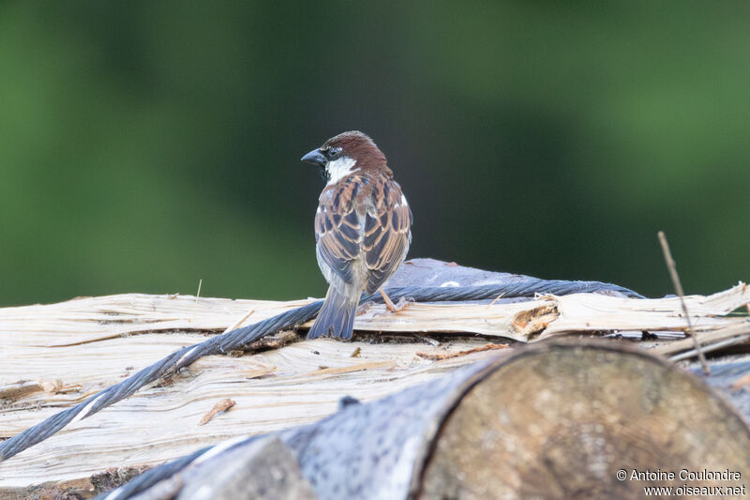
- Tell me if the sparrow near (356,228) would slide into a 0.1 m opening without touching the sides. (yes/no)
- yes
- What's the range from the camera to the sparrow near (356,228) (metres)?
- approx. 0.747 m
